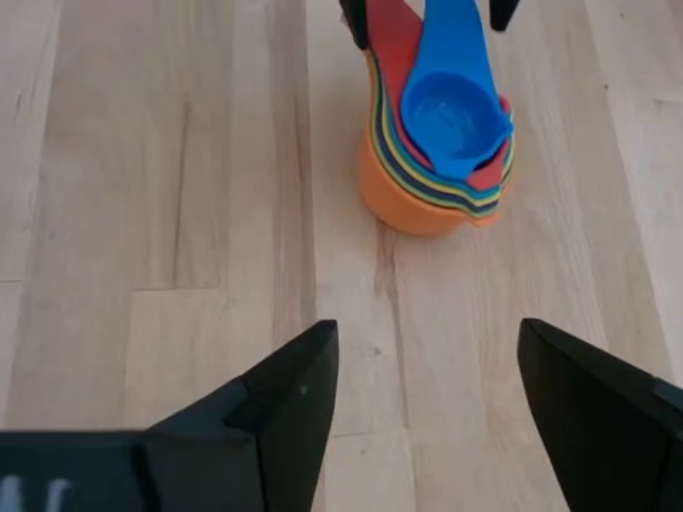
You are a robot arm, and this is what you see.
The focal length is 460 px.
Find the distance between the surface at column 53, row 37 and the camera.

27.1 cm

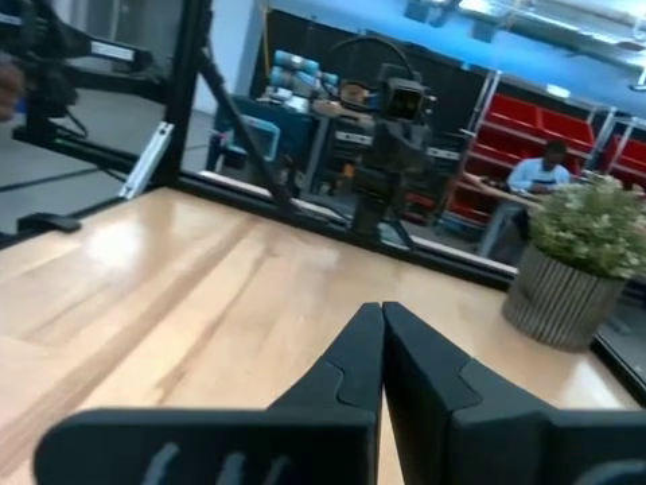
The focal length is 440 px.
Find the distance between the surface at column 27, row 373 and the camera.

29.8 cm

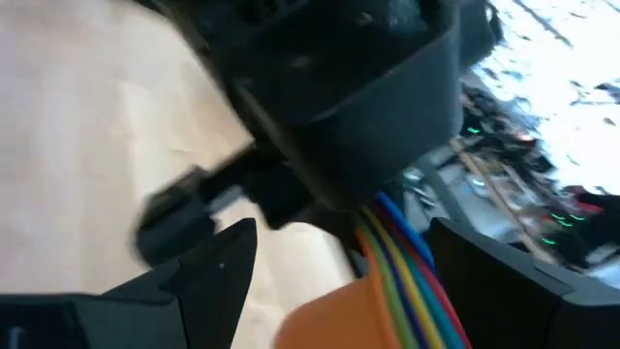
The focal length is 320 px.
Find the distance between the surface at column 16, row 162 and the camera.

25.2 cm

